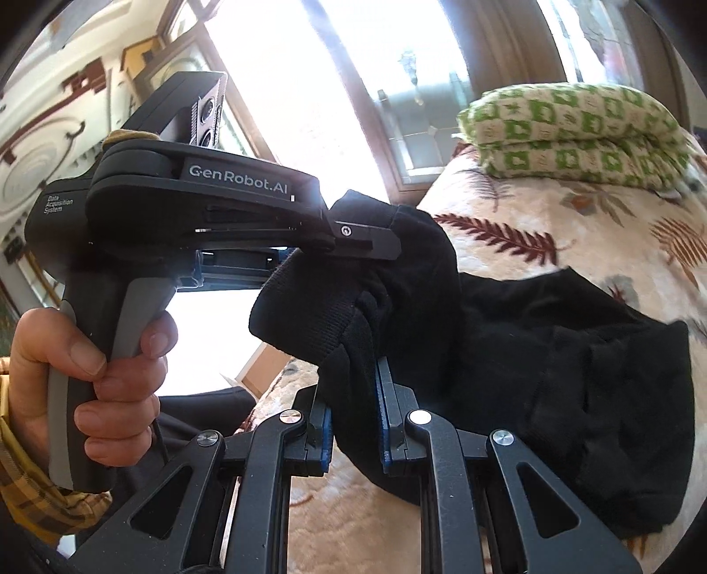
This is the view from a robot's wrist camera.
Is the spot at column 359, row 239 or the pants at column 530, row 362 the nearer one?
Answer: the spot at column 359, row 239
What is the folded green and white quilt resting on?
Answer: It is resting on the bed with the leaf-patterned cover.
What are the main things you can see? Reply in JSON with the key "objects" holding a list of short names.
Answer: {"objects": ["hand-held gripper device", "human hand", "black cloth garment", "folded green and white quilt", "bed with leaf-patterned cover", "window", "gripper jaws"]}
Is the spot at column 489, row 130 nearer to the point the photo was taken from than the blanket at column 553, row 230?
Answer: nope
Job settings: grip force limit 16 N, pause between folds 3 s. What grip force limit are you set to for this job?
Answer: 16 N
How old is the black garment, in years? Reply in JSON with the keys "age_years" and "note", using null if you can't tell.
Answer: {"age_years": null, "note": "The garment's age can't be told from a photo."}
